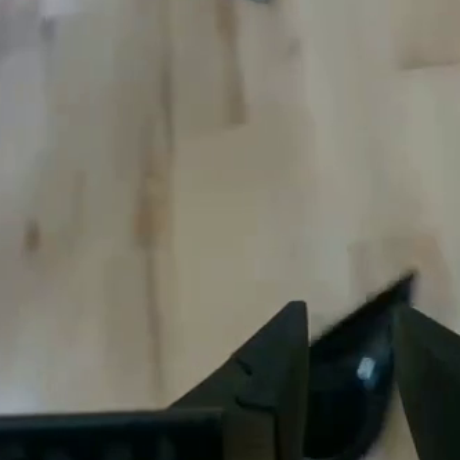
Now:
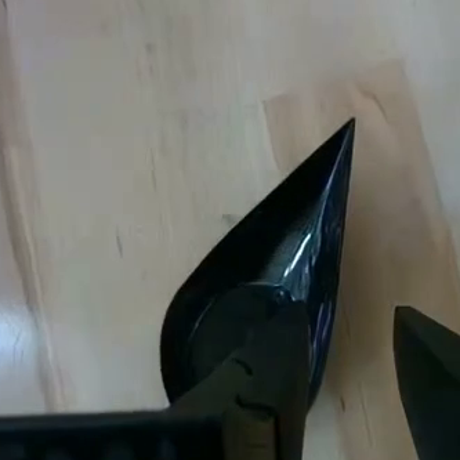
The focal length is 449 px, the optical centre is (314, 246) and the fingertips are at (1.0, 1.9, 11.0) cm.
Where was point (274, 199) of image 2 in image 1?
[352, 321]
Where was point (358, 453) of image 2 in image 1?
out of view
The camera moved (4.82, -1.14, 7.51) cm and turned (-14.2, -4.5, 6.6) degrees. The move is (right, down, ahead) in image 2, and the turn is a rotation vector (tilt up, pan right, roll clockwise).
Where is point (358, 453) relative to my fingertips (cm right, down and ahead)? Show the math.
Match in image 1: out of view, so can't triangulate
Depth ≈ 13.4 cm
Right of the camera = (x - centre x) × depth / focal length = (358 - 314) × 13.4 / 449 = 1.3 cm
Down from the camera = (y - centre y) × depth / focal length = (453 - 246) × 13.4 / 449 = 6.2 cm
From the fingertips = (right, down, depth) - fingertips = (1.3, 6.2, 13.4) - (1.0, 1.9, 11.0) = (0.3, 4.3, 2.4) cm
Would the fingertips close on that exact spot? no
